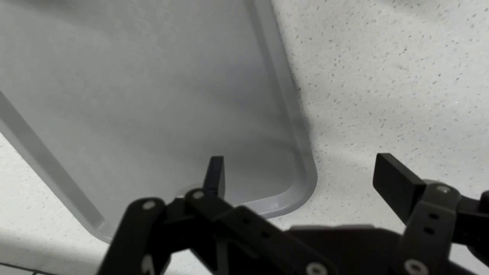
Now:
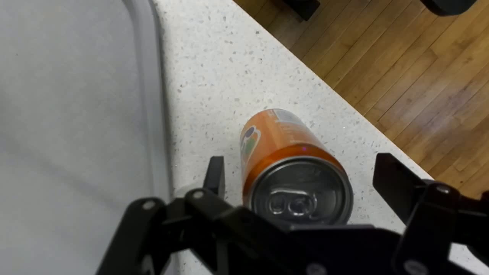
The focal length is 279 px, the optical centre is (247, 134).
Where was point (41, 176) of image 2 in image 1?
[152, 34]
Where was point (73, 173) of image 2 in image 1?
[177, 21]
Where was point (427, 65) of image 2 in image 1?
out of view
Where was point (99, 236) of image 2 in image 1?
[217, 81]
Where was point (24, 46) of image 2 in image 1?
out of view
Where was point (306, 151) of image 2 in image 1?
out of view
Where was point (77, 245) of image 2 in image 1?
[201, 96]
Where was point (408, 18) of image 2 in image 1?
out of view
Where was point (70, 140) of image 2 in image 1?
out of view
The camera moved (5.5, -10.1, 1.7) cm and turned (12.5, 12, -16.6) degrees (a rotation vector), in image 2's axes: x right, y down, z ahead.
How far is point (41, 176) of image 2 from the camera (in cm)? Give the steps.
Same point in image 1: (152, 34)
Lens distortion: small
With the camera's turn undone = (152, 34) rotated by (-12.5, -12, 16.6) degrees = (116, 61)
Shift in y = 61 - 176 = -115 px
Pixels from centre = 61 - 134 = -73 px
Depth = (focal length × move down - pixels from centre × move ahead) / shift = (279 × (-10.1) - (-73) × 1.7) / (-115) = (-2817.9 - (-124.1)) / (-115) = -2693.8 / (-115) = 23.4 cm
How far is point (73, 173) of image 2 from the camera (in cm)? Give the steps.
Same point in image 1: (177, 21)
Lens distortion: small
With the camera's turn undone = (177, 21) rotated by (-12.5, -12, 16.6) degrees = (146, 59)
Shift in y = 59 - 173 = -114 px
Pixels from centre = 59 - 134 = -75 px
Depth = (focal length × move down - pixels from centre × move ahead) / shift = (279 × (-10.1) - (-75) × 1.7) / (-114) = (-2817.9 - (-127.5)) / (-114) = -2690.4 / (-114) = 23.6 cm
